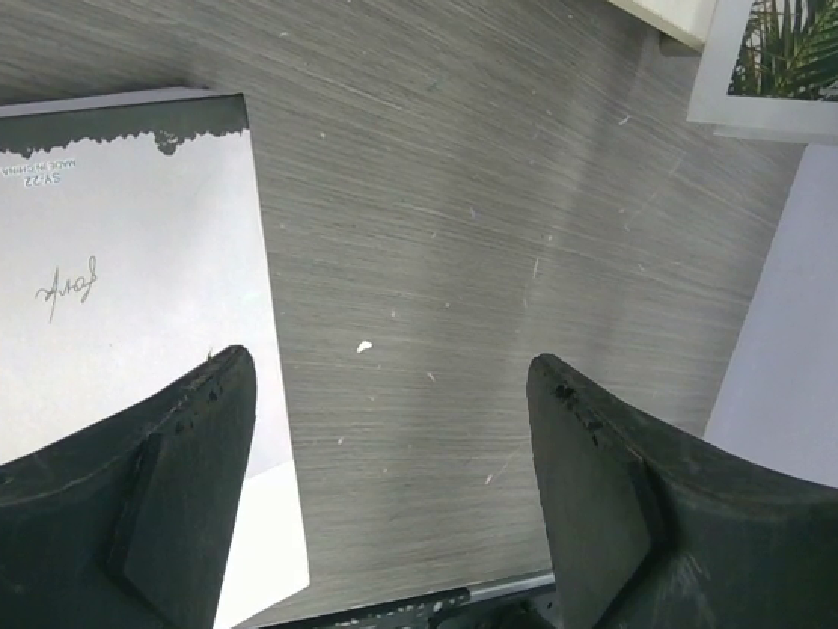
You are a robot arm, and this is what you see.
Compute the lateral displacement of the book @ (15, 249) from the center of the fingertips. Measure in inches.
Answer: 5.5 left
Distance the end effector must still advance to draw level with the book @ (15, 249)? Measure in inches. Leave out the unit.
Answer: 3.3
